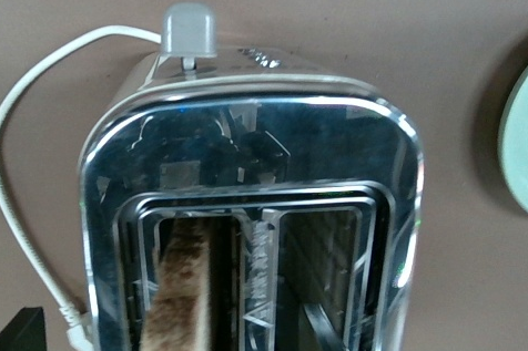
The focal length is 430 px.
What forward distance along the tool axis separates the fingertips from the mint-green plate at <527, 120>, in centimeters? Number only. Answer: 20.8
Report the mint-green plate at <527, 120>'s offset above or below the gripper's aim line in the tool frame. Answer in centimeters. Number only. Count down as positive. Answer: -7.3
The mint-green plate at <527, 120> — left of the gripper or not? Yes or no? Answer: no
